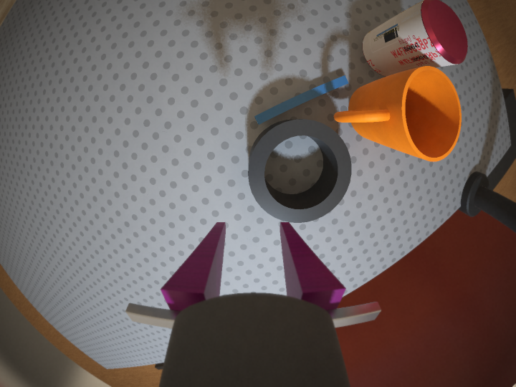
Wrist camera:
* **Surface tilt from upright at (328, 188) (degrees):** 1
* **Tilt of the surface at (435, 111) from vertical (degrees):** 2
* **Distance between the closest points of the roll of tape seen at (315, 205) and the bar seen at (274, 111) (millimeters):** 7
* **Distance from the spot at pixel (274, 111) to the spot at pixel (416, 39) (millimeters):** 166
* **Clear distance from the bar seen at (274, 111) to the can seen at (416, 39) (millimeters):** 43
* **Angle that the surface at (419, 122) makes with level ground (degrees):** 87
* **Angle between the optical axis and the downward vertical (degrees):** 19
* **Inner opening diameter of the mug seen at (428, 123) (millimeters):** 76
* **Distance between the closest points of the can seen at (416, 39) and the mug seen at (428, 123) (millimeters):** 11
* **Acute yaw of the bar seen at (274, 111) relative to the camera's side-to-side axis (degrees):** 28
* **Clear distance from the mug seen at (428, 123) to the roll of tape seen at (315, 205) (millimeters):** 9
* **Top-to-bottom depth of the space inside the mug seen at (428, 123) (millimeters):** 108
